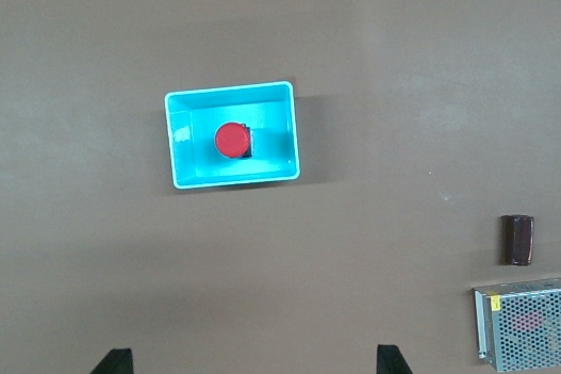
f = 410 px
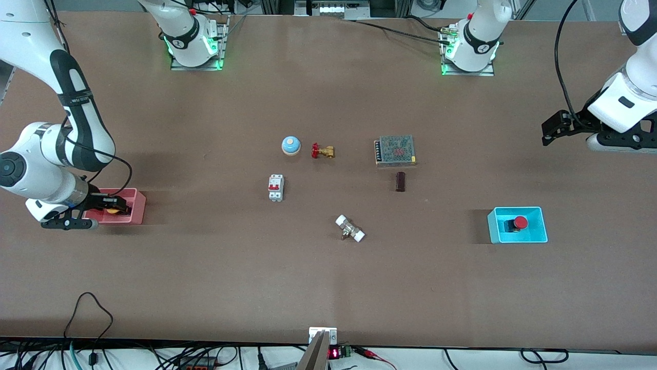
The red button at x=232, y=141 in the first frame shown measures 4.1 cm across.
